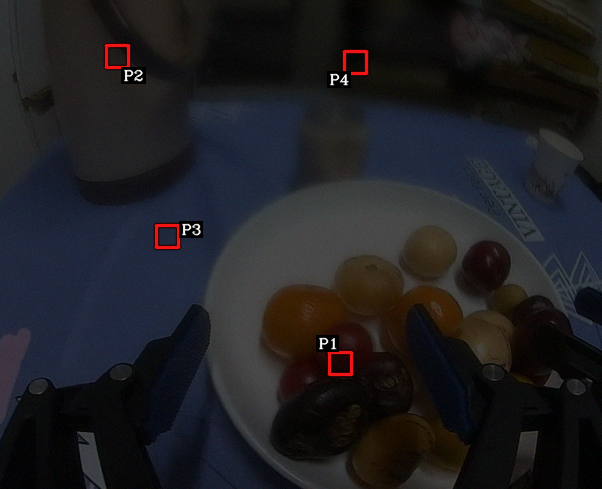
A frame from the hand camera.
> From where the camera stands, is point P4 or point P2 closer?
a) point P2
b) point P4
a)
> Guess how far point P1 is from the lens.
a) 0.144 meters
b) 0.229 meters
a)
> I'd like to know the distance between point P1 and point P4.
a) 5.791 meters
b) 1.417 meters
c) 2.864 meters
b)
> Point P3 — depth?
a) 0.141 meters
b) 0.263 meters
b)
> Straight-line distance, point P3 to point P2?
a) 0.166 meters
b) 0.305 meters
a)
